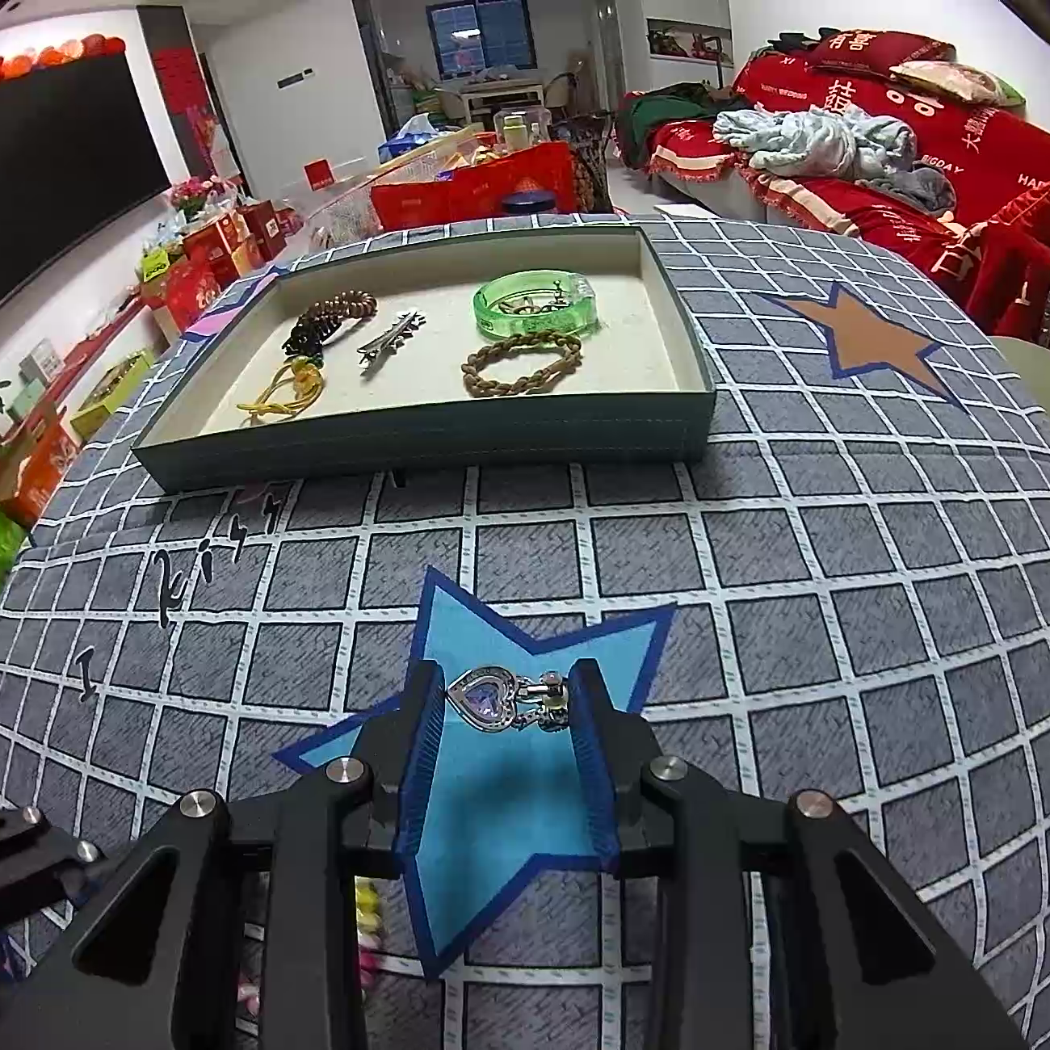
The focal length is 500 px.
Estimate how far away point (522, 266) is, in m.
0.313
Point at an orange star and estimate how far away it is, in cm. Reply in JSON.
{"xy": [863, 341], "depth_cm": 24.0}
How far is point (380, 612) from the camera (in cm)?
17.4
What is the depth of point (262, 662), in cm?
16.8
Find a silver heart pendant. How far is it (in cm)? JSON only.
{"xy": [482, 694], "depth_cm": 12.4}
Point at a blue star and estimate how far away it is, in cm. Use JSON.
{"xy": [505, 811], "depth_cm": 12.8}
